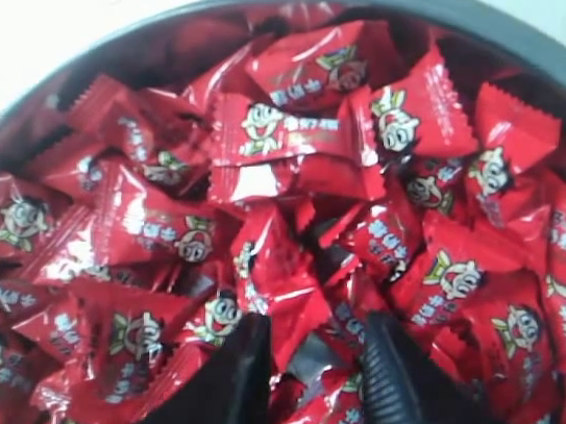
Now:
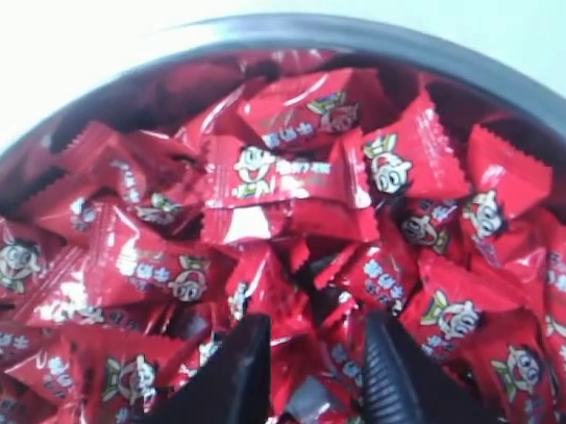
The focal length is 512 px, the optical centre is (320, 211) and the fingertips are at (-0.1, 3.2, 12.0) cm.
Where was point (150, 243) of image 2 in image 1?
[157, 202]
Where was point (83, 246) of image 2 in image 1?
[90, 205]
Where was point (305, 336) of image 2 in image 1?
[309, 295]
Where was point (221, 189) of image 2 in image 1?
[228, 146]
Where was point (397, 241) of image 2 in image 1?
[403, 201]
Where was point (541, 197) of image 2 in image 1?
[548, 151]
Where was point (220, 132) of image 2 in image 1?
[227, 90]
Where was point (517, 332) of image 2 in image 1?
[518, 292]
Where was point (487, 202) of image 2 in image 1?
[493, 159]
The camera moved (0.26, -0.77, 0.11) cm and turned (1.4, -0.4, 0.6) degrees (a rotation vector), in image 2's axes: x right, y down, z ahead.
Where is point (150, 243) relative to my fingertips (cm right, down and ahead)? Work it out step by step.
Match in image 1: (157, 202)
Lens distortion: small
Without the rotation = (157, 202) rotated by (-1.4, 0.4, -0.6) degrees = (161, 216)
Parallax in y = 216 - 243 = -27 px
Pixels from centre = 216 - 211 = 5 px
Depth = (focal length * move down - pixels from centre * move ahead) / parallax = (512 * (-0.77) - 5 * 0.11) / (-27) = (-394.24 - 0.55) / (-27) = -394.79 / (-27) = 14.6 cm
Right of the camera = (x - centre x) * depth / focal length = (150 - 320) * 14.6 / 512 = -4.8 cm
Down from the camera = (y - centre y) * depth / focal length = (243 - 211) * 14.6 / 512 = 0.9 cm
From the fingertips = (right, down, depth) - fingertips = (-4.8, 0.9, 14.6) - (-0.1, 3.2, 12.0) = (-4.7, -2.3, 2.6) cm
Would closing now pinch that exact spot? no
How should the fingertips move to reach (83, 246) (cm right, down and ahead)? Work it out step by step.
Match in image 1: (90, 205)
Lens distortion: small
Without the rotation = (90, 205) rotated by (-1.4, 0.4, -0.6) degrees = (94, 220)
Parallax in y = 220 - 246 = -26 px
Pixels from centre = 220 - 211 = 9 px
Depth = (focal length * move down - pixels from centre * move ahead) / parallax = (512 * (-0.77) - 9 * 0.11) / (-26) = (-394.24 - 0.99) / (-26) = -395.23 / (-26) = 15.2 cm
Right of the camera = (x - centre x) * depth / focal length = (83 - 320) * 15.2 / 512 = -7.0 cm
Down from the camera = (y - centre y) * depth / focal length = (246 - 211) * 15.2 / 512 = 1.0 cm
From the fingertips = (right, down, depth) - fingertips = (-7.0, 1.0, 15.2) - (-0.1, 3.2, 12.0) = (-6.9, -2.2, 3.2) cm
Would closing now pinch that exact spot? no
